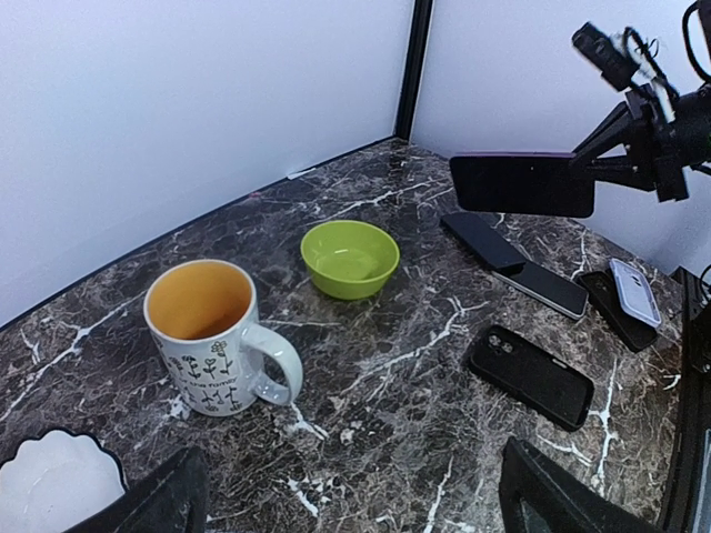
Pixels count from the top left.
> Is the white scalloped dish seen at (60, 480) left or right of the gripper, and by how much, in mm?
Left by 252 mm.
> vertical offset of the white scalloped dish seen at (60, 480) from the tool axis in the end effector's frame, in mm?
Down by 176 mm.
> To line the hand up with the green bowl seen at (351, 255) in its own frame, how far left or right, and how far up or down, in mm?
Right by 2 mm, then down by 94 mm.
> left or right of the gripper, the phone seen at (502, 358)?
Right.
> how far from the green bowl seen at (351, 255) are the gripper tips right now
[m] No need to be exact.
0.40 m.
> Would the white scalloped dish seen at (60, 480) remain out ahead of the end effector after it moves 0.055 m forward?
Yes.
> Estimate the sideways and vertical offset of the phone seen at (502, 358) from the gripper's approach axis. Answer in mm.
Right by 170 mm, then down by 164 mm.
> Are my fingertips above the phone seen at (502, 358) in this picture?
No.
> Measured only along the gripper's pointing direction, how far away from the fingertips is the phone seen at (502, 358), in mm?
258 mm.
